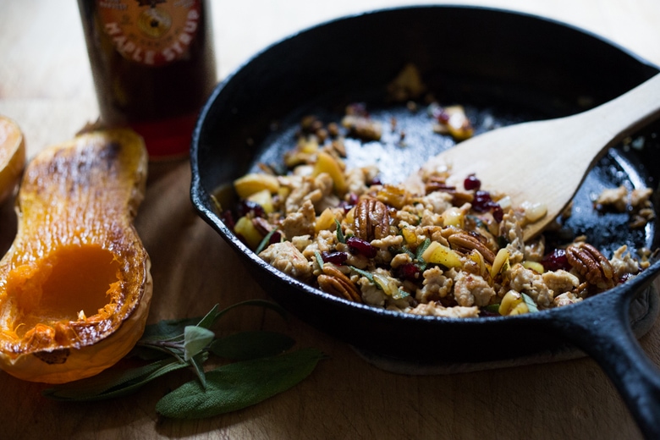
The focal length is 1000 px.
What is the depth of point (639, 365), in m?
0.352
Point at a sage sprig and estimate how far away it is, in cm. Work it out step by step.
Location: (193, 353)
Endpoints: (43, 393), (320, 353)
Size in pixels = √((320 − 43)² + (393 − 353)²) = 280 px
Physical size ≈ 11.5 cm
Depth = focal length × physical size / size in pixels = 1000 × 11.5 / 280 = 41.1 cm
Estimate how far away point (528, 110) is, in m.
0.550
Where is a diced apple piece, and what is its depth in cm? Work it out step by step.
Location: (255, 184)
Endpoints: (233, 187), (278, 182)
Size in pixels = √((278 − 233)² + (187 − 182)²) = 45 px
Physical size ≈ 2.2 cm
Depth = focal length × physical size / size in pixels = 1000 × 2.2 / 45 = 48.9 cm
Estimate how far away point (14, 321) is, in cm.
41.5
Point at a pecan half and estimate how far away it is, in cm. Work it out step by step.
Location: (591, 265)
Endpoints: (569, 244), (613, 286)
Size in pixels = √((613 − 569)² + (286 − 244)²) = 61 px
Physical size ≈ 2.6 cm
Depth = focal length × physical size / size in pixels = 1000 × 2.6 / 61 = 42.6 cm
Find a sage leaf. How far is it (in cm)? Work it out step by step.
Location: (239, 385)
Endpoints: (157, 410), (323, 356)
Size in pixels = √((323 − 157)² + (410 − 356)²) = 175 px
Physical size ≈ 7.2 cm
Depth = focal length × physical size / size in pixels = 1000 × 7.2 / 175 = 41.1 cm
